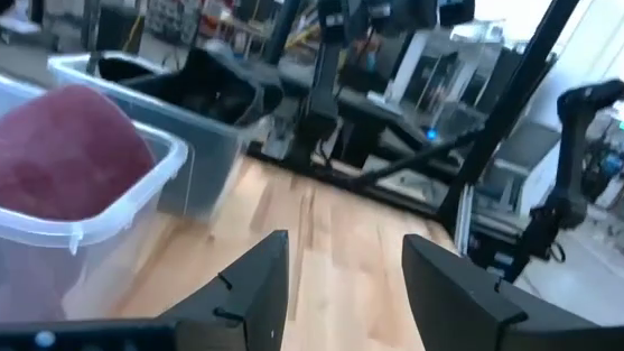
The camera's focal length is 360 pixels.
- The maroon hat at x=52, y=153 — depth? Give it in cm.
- Depth: 26.4 cm.
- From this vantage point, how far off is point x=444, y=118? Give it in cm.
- 376.1 cm, roughly.
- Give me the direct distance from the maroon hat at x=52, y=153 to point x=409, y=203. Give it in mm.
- About 666 mm apart.
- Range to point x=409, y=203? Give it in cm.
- Depth: 78.9 cm.
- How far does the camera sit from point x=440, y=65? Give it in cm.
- I'd estimate 368.8 cm.
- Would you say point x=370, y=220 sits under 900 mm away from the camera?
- yep
